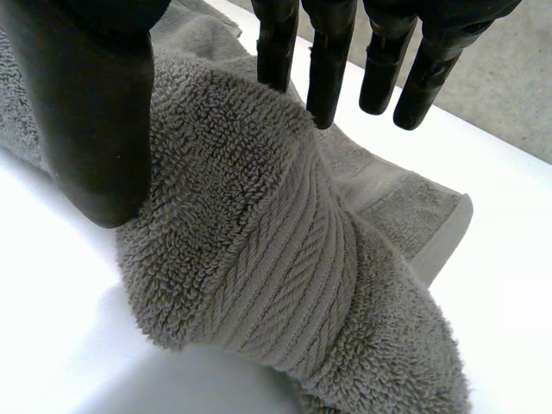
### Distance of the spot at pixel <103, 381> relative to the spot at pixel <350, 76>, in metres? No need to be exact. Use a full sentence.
distance from the spot at pixel <350, 76> to the spot at pixel <103, 381> is roughly 0.58 m

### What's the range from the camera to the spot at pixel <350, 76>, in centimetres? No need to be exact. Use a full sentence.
Relative to the camera, the spot at pixel <350, 76> sits at a depth of 61 cm.

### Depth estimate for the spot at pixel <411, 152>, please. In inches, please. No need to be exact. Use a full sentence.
The depth of the spot at pixel <411, 152> is 19 in.

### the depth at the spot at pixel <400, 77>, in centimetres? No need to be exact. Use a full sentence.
The spot at pixel <400, 77> appears at a camera distance of 64 cm.

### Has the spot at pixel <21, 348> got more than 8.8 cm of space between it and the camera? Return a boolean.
true

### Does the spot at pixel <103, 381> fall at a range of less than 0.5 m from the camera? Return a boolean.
true

